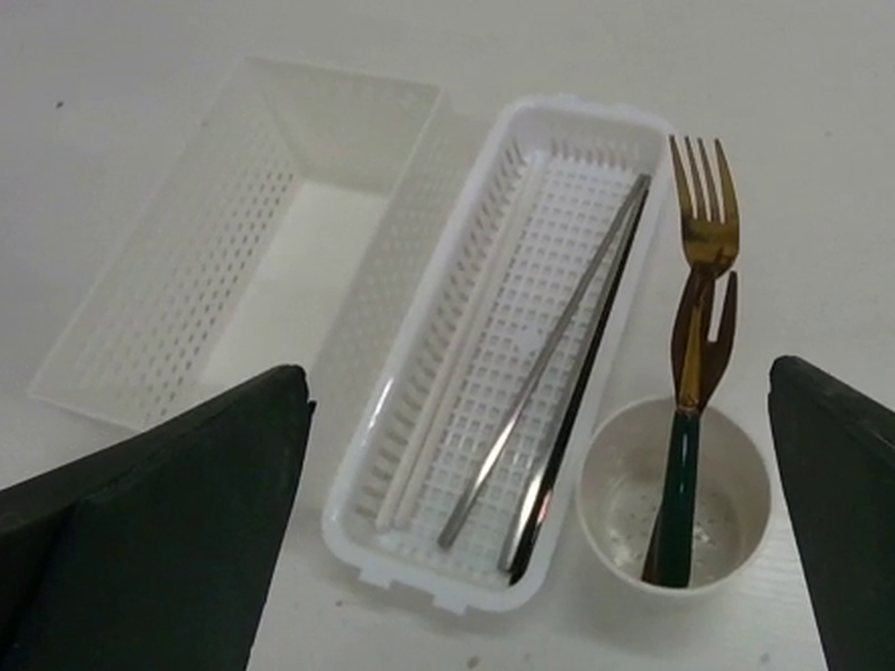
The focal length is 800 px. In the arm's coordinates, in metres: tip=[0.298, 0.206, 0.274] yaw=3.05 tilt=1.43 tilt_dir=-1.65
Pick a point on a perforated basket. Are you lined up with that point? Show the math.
Perforated basket: pixel (558, 160)
Spot straight below the gripper: (604, 574)
Offset right in the image ≈ -0.023 m
Offset up in the image ≈ 0.253 m
Image right, in the arm's axes = (cos(yaw), sin(yaw)) = (cos(3.05), sin(3.05)) = (-0.996, 0.091)
Image up, in the arm's axes = (-sin(yaw), cos(yaw)) = (-0.091, -0.996)
Move = offset right * image right + offset up * image up = -0.023 * (-0.996, 0.091) + 0.253 * (-0.091, -0.996) = (0.000, -0.254) m
Target = tip + move = (0.298, 0.206) + (0.000, -0.254) = (0.298, -0.048) m
Distance to move = sqrt(0.000^2 + (-0.254)^2) = 0.254 m
Lined up (within 0.02 m)? 0.254 >= 0.02, so no
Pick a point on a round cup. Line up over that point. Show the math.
Round cup: pixel (623, 473)
Spot straight below the gripper: (604, 574)
Offset right in the image ≈ 0.007 m
Offset up in the image ≈ 0.059 m
Image right, in the arm's axes = (cos(yaw), sin(yaw)) = (cos(3.05), sin(3.05)) = (-0.996, 0.091)
Image up, in the arm's axes = (-sin(yaw), cos(yaw)) = (-0.091, -0.996)
Move = offset right * image right + offset up * image up = 0.007 * (-0.996, 0.091) + 0.059 * (-0.091, -0.996) = (-0.012, -0.058) m
Target = tip + move = (0.298, 0.206) + (-0.012, -0.058) = (0.286, 0.148) m
Distance to move = sqrt((-0.012)^2 + (-0.058)^2) = 0.059 m
Lined up to begin with (within 0.02 m)? 0.059 >= 0.02, so no
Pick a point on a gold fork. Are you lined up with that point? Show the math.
Gold fork: pixel (708, 201)
Spot straight below the gripper: (604, 574)
Offset right in the image ≈ 0.047 m
Offset up in the image ≈ 0.114 m
Image right, in the arm's axes = (cos(yaw), sin(yaw)) = (cos(3.05), sin(3.05)) = (-0.996, 0.091)
Image up, in the arm's axes = (-sin(yaw), cos(yaw)) = (-0.091, -0.996)
Move = offset right * image right + offset up * image up = 0.047 * (-0.996, 0.091) + 0.114 * (-0.091, -0.996) = (-0.057, -0.109) m
Target = tip + move = (0.298, 0.206) + (-0.057, -0.109) = (0.241, 0.097) m
Distance to move = sqrt((-0.057)^2 + (-0.109)^2) = 0.123 m
Lined up (within 0.02 m)? 0.123 >= 0.02, so no
